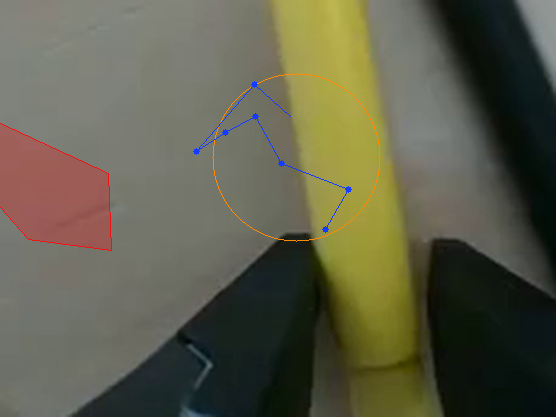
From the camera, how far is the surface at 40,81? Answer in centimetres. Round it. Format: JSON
{"answer_cm": 10}
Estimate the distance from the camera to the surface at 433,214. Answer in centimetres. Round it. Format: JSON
{"answer_cm": 10}
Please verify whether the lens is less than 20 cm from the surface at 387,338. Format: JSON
{"answer": true}
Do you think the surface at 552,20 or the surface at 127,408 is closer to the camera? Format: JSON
{"answer": "surface at 127,408"}
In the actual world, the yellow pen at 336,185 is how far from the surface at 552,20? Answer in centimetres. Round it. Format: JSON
{"answer_cm": 4}
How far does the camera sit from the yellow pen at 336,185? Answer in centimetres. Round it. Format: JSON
{"answer_cm": 9}
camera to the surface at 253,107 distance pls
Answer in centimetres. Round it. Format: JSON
{"answer_cm": 10}
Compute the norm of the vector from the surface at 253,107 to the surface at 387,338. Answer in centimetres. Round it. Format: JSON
{"answer_cm": 3}
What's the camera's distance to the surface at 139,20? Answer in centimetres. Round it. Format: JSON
{"answer_cm": 10}
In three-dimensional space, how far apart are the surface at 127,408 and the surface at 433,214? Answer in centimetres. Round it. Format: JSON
{"answer_cm": 5}
